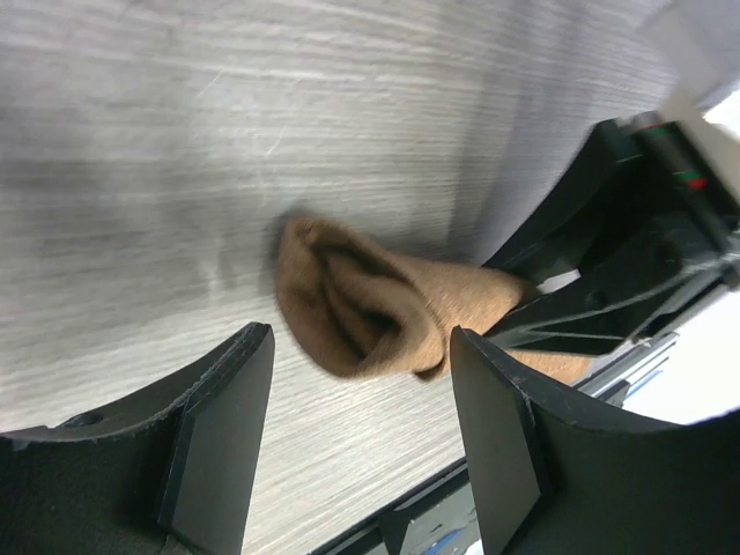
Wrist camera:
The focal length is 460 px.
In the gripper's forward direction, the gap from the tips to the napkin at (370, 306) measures 17 mm.
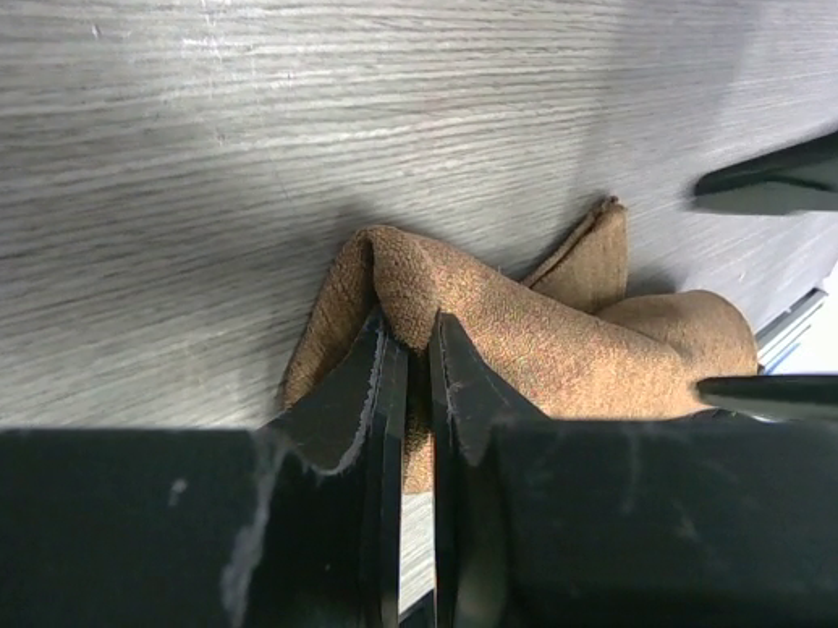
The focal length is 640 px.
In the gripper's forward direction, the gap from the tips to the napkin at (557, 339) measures 11 mm.
